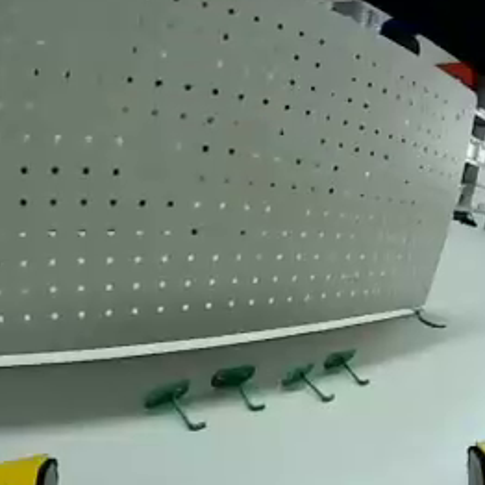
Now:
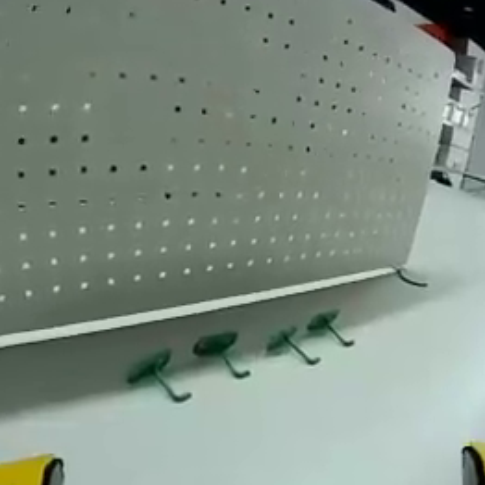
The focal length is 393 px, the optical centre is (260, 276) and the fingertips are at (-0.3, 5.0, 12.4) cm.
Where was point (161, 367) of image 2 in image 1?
[179, 395]
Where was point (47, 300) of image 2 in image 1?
[72, 324]
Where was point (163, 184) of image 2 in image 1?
[190, 220]
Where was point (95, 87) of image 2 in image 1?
[127, 122]
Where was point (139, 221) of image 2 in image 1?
[165, 254]
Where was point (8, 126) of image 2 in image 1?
[42, 154]
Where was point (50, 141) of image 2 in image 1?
[82, 172]
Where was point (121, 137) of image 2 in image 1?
[150, 173]
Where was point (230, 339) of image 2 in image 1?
[247, 373]
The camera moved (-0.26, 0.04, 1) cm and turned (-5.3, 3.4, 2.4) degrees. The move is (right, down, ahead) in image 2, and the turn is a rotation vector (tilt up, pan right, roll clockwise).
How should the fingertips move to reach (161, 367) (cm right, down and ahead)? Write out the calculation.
Match in image 1: (179, 395)
Lens distortion: small
Without the rotation = (179, 395) rotated by (5.3, -3.4, -2.4) degrees = (161, 361)
Shift in y = 361 - 367 = -6 px, too small to triangulate
Depth: about 32.0 cm
Right of the camera: about -8.4 cm
Down from the camera: about 7.7 cm
Offset = (right, down, depth) - fingertips = (-8.4, 7.7, 32.0) - (-0.3, 5.0, 12.4) = (-8.1, 2.7, 19.6) cm
Between the fingers? no
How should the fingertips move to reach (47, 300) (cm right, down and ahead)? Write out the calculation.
Match in image 1: (72, 324)
Lens distortion: too large to triangulate
Depth: about 31.1 cm
Right of the camera: about -18.9 cm
Down from the camera: about 2.1 cm
Offset = (right, down, depth) - fingertips = (-18.9, 2.1, 31.1) - (-0.3, 5.0, 12.4) = (-18.6, -2.9, 18.7) cm
Between the fingers? no
